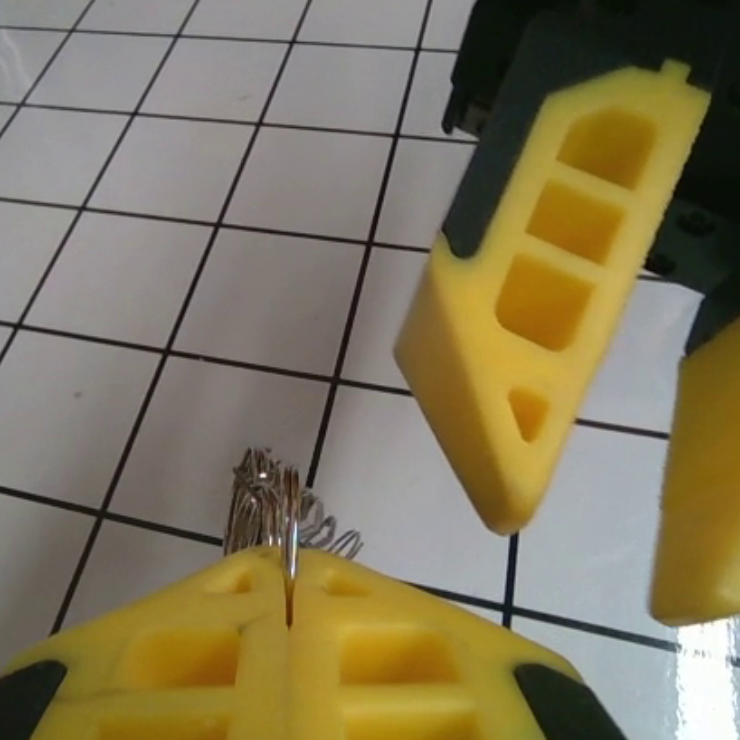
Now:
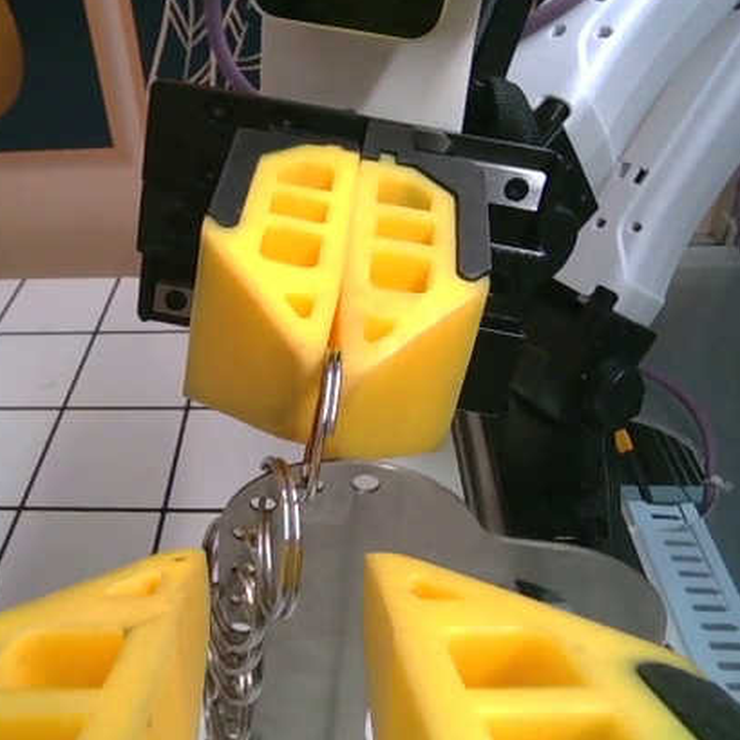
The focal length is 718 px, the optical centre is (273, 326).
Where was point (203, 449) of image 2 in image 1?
[412, 185]
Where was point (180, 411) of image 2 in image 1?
[386, 140]
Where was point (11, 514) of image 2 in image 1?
[207, 232]
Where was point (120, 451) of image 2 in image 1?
[320, 178]
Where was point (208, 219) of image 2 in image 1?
moved
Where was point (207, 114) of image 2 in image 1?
moved
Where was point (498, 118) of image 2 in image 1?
out of view
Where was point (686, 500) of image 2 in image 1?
out of view
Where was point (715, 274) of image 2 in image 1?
out of view
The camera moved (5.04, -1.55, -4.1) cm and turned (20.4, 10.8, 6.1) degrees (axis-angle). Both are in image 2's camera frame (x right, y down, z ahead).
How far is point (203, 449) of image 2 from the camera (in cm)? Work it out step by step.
In image 1: (412, 185)
Lens distortion: small
Corrected for the turn = (412, 185) rotated by (-20.4, -10.8, -6.1) degrees = (272, 437)
Disparity in x = 272 - 203 = 69 px
Pixels from centre = 272 - 273 = -1 px
Depth = (focal length * move right - pixels from centre * move ahead) / disparity = (718 * 5.04 - (-1) * (-4.1)) / 69 = (3618.72 - 4.1) / 69 = 3614.62 / 69 = 52.4 cm
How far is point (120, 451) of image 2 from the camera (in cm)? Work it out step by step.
In image 1: (320, 178)
Lens distortion: small
Corrected for the turn = (320, 178) rotated by (-20.4, -10.8, -6.1) degrees = (181, 440)
Disparity in x = 181 - 120 = 61 px
Pixels from centre = 181 - 273 = -92 px
Depth = (focal length * move right - pixels from centre * move ahead) / disparity = (718 * 5.04 - (-92) * (-4.1)) / 61 = (3618.72 - 377.2) / 61 = 3241.52 / 61 = 53.1 cm
